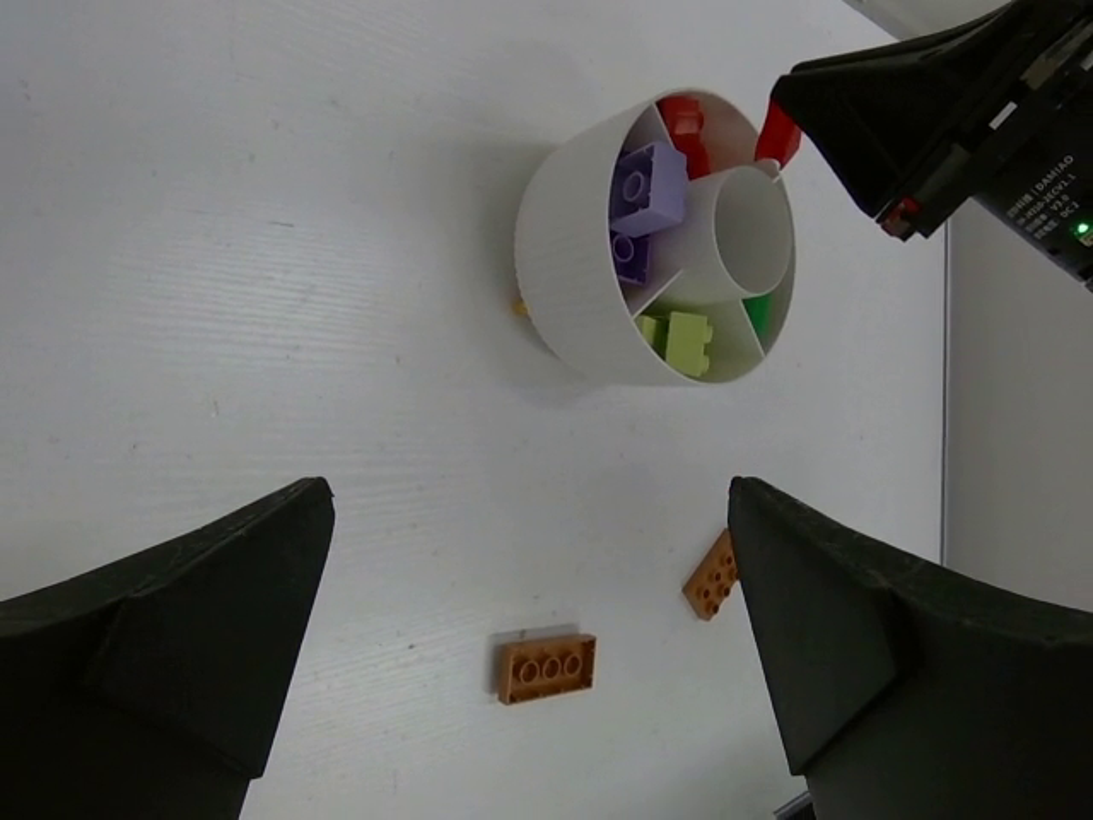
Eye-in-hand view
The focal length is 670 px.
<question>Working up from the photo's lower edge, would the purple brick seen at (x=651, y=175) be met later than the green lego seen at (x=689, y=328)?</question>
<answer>yes</answer>
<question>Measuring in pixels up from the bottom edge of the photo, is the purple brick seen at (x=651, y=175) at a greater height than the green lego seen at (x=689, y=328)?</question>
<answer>yes</answer>
